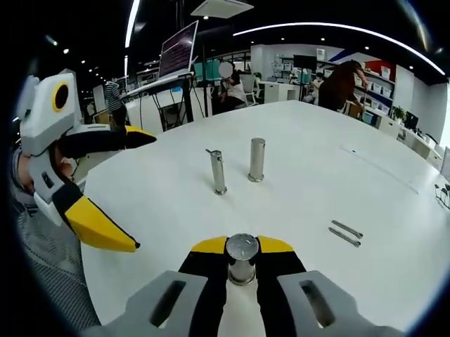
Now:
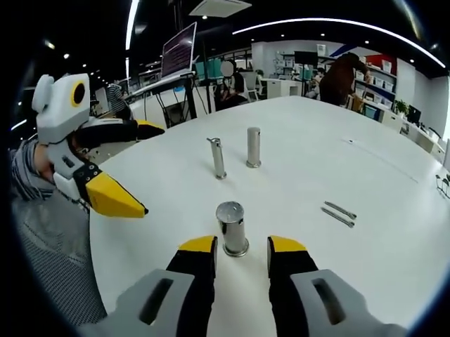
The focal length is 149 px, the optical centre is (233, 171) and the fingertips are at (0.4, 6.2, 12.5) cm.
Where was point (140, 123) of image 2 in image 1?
[129, 130]
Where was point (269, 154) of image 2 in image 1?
[272, 164]
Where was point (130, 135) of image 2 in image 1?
[118, 144]
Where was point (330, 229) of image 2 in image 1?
[337, 248]
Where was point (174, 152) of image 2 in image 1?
[169, 160]
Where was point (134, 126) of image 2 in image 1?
[123, 133]
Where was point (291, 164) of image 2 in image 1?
[295, 178]
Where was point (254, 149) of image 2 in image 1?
[258, 162]
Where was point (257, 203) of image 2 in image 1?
[260, 220]
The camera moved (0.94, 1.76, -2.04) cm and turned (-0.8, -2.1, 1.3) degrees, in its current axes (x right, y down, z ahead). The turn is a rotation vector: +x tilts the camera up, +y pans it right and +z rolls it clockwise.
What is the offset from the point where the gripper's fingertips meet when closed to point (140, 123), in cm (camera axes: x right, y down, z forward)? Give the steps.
Same point in image 1: (129, 130)
Lens distortion: too large to triangulate
Depth ≈ 17.6 cm
Right of the camera ≈ -13.5 cm
Down from the camera ≈ -7.0 cm
From the fingertips = (right, down, depth) - fingertips = (-13.5, -7.0, 17.6) - (0.4, 6.2, 12.5) = (-13.9, -13.2, 5.1) cm
Would the fingertips close on that exact spot? no
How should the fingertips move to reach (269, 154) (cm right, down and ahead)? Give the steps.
Same point in image 1: (272, 164)
Lens distortion: small
With the camera's turn undone = (272, 164) rotated by (0.8, 2.1, -1.3) degrees = (278, 161)
Shift in x = 278 - 269 = 9 px, too small to triangulate
Depth ≈ 27.7 cm
Right of the camera ≈ 6.8 cm
Down from the camera ≈ -3.4 cm
From the fingertips = (right, down, depth) - fingertips = (6.8, -3.4, 27.7) - (0.4, 6.2, 12.5) = (6.4, -9.6, 15.2) cm
Would the fingertips close on that exact spot? no
